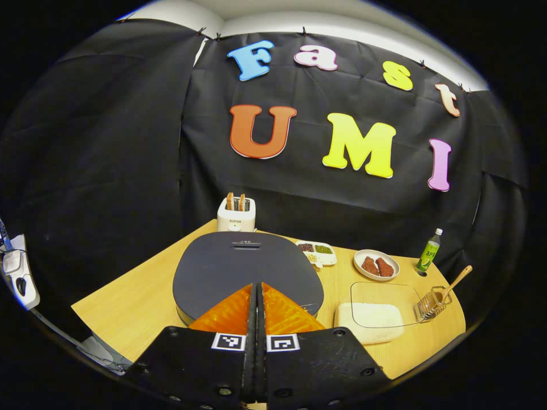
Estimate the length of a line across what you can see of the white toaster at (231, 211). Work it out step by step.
Physical size ~ 11.9 cm
Edge pixels: (217, 211), (255, 212)
Size in pixels = sqrt((255 - 217)**2 + (212 - 211)**2) = 38 px
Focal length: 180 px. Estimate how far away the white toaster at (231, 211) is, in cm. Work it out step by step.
Depth = focal length * physical size / size in pixels = 180 * 11.9 / 38 = 56.4 cm
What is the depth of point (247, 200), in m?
0.706
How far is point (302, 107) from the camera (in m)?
0.677
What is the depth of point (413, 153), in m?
0.607
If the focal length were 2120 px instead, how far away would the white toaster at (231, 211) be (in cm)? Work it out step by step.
Depth = focal length * physical size / size in pixels = 2120 * 11.9 / 38 = 663.9 cm
